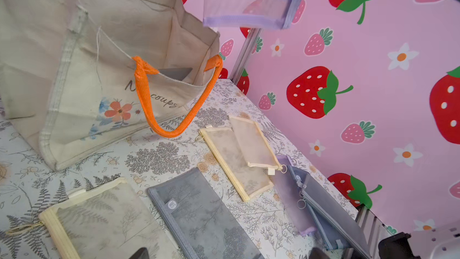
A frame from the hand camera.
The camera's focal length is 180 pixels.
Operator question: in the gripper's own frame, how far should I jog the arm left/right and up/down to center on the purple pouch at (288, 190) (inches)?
Right: 6.0in / down: 8.9in
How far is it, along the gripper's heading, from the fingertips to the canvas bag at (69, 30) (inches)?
6.5in
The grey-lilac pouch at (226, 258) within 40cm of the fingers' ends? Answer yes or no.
Yes
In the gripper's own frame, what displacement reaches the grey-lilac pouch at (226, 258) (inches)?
Left: 0.4in / down: 8.7in / forward: 5.9in
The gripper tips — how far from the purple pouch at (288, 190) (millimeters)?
431mm
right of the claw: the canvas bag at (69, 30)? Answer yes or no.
No
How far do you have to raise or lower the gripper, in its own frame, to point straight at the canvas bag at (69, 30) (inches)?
Up: 4.2in
